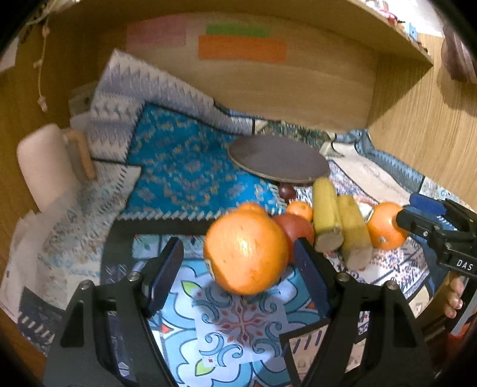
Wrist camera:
For the log: distance between the round orange seen at (298, 207) and the large orange seen at (246, 247)? Reply in plain English.
It's about 0.112 meters.
For a 0.032 meters opening, is the large orange seen at (246, 247) narrow enough? Yes or no?
No.
distance camera the large orange seen at (246, 247)
Reply in plain English.
0.112 meters from the camera.
Say the depth of the round orange seen at (298, 207). Reply in plain English.
That's 0.203 meters.
